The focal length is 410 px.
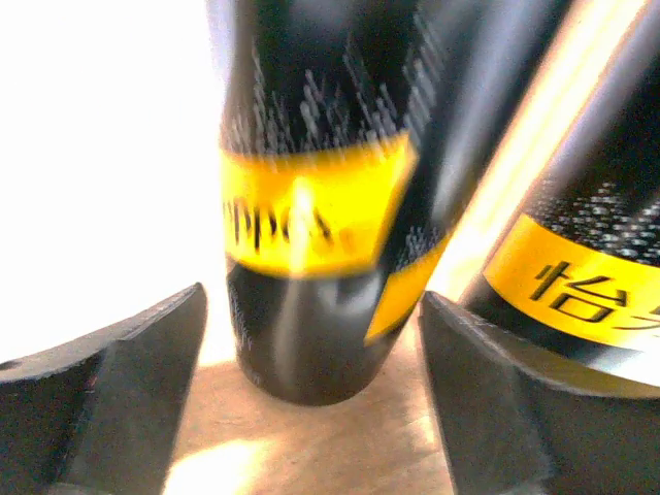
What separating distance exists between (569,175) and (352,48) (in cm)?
5.5

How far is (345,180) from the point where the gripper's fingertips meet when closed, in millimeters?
75

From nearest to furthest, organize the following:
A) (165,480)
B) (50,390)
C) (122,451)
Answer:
(50,390), (122,451), (165,480)

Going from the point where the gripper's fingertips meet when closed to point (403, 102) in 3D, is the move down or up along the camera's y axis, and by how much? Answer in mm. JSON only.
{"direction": "up", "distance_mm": 44}

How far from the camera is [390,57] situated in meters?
0.068

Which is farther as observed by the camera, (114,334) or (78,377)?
(114,334)

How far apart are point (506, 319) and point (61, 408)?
103 millimetres

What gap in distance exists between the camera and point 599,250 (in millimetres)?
83

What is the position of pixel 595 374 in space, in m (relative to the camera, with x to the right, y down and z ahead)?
(0.049, 0.023, 0.074)

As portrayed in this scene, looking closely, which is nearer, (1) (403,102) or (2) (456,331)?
(1) (403,102)

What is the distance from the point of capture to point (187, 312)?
13.0 centimetres

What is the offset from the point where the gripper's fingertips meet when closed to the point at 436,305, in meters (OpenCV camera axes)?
(0.041, 0.000, -0.020)

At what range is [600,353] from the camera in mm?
93

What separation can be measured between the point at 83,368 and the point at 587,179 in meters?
0.107

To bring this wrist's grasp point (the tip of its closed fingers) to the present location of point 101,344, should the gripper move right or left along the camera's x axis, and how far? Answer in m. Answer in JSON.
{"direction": "left", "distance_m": 0.045}

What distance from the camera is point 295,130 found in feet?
0.255

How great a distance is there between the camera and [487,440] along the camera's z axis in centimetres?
8.7

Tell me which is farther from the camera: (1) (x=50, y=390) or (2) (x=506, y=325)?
(2) (x=506, y=325)

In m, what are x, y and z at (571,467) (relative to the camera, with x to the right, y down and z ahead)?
(0.037, 0.033, 0.061)

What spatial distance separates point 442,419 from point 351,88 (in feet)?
0.320

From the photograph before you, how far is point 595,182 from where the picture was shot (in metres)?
0.081

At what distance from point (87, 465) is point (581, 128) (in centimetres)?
12.3

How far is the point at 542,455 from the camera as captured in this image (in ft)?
0.211

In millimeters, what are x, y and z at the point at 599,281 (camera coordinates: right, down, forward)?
(58, 7, 85)

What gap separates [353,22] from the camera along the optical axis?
0.066m

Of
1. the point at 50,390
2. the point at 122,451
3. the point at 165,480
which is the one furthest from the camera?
the point at 165,480
